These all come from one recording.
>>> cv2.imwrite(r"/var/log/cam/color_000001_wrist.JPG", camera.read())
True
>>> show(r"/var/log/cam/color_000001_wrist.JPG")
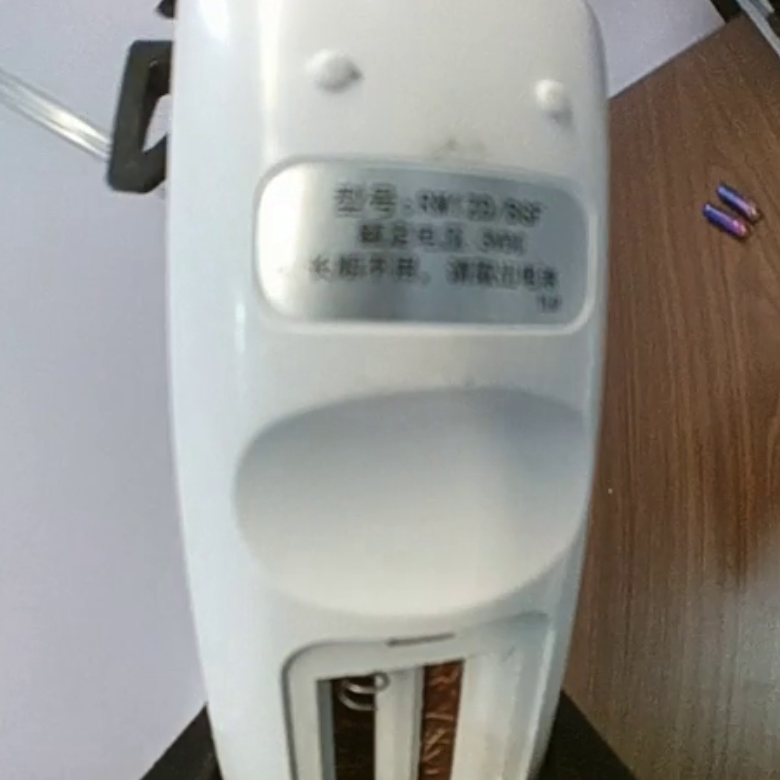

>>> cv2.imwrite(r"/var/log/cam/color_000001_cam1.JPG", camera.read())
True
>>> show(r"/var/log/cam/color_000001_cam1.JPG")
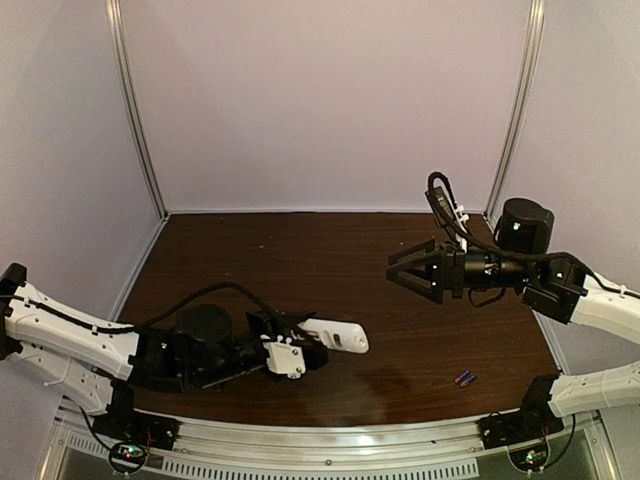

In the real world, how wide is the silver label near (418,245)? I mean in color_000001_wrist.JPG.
Around 0.014 m, I'd say.

